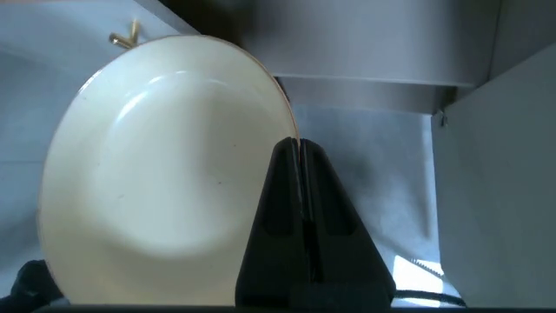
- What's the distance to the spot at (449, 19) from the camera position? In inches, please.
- Its depth is about 17.8 inches.
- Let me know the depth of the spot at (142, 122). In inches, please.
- About 7.2 inches.
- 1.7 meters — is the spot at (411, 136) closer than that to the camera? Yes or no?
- yes
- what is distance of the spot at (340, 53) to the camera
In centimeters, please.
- It's roughly 50.8 centimeters from the lens.
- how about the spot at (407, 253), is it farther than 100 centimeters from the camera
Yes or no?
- no
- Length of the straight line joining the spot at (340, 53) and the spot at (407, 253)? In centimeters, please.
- Roughly 62.4 centimeters in a straight line.
